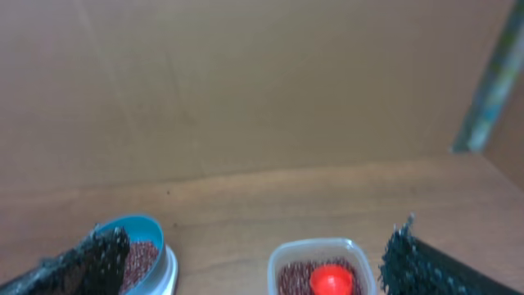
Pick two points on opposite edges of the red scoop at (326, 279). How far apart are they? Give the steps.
Actual span ≈ 6.7 cm
Edge pixels: (309, 279), (352, 279)
Span in pixels = 352 − 309 = 43 px
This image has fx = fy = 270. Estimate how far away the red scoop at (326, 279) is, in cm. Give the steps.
Depth = focal length × actual span / span in pixels = 270 × 6.7 / 43 = 42.1 cm
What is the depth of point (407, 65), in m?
0.562
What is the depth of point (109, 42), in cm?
52.9
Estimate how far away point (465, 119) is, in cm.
63.8
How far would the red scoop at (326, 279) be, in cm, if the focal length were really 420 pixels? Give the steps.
Depth = focal length × actual span / span in pixels = 420 × 6.7 / 43 = 65.4 cm
